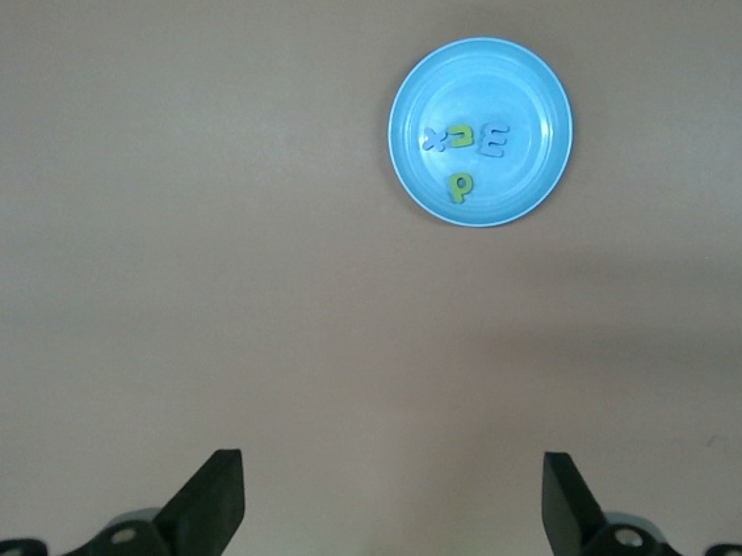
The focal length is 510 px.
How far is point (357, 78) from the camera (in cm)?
56.9
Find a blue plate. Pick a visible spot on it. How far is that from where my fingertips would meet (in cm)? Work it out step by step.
Where the fingertips would meet: pixel (392, 481), depth ~ 16.4 cm
Blue plate: pixel (480, 125), depth ~ 56.9 cm
Ahead = object depth - fingertip depth = 56.9 - 16.4 = 40.5 cm
Right of the fingertips ~ 7.2 cm
Down from the fingertips ~ -24.6 cm
Distance = sqrt(ahead**2 + right**2 + down**2) = sqrt(40.5**2 + 7.2**2 + (-24.6)**2) = 47.9 cm
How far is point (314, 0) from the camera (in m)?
0.556
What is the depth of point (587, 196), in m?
0.583
